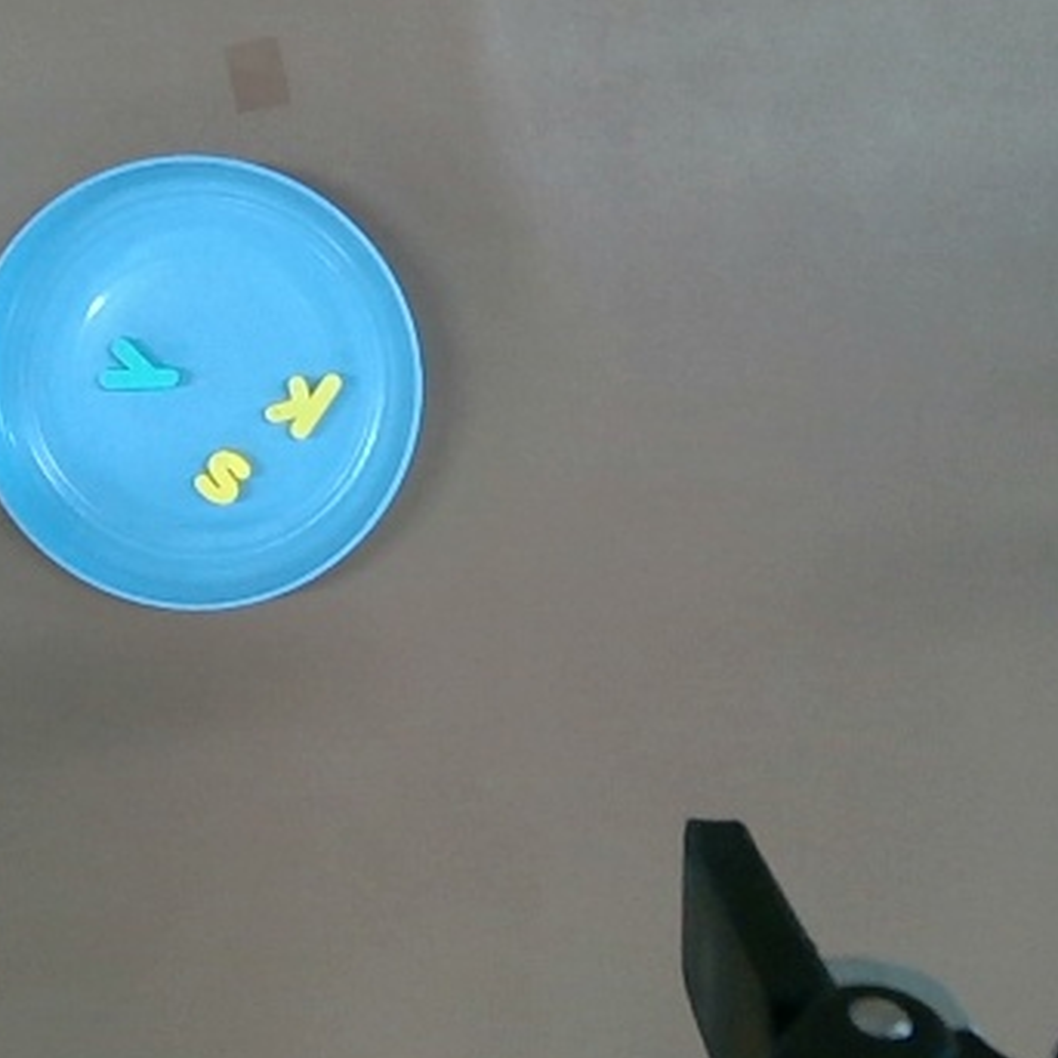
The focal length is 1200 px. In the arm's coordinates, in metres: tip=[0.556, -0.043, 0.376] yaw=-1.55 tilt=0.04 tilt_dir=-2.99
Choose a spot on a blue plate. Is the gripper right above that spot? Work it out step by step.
Blue plate: pixel (165, 322)
Where the gripper would land: (384, 433)
Gap right in the picture ≈ -0.097 m
Gap up in the picture ≈ 0.051 m
Picture right, in the arm's axes = (cos(yaw), sin(yaw)) = (cos(-1.55), sin(-1.55)) = (0.021, -1.000)
Picture up, in the arm's axes = (-sin(yaw), cos(yaw)) = (1.000, 0.021)
Move = gap right × picture right + gap up × picture up = -0.097 × (0.021, -1.000) + 0.051 × (1.000, 0.021) = (0.049, 0.098) m
Target = tip + move = (0.556, -0.043) + (0.049, 0.098) = (0.605, 0.055) m
Length of the move = √(0.049² + 0.098²) = 0.110 m
Lined up (within 0.02 m)? 0.110 ≥ 0.02, so no
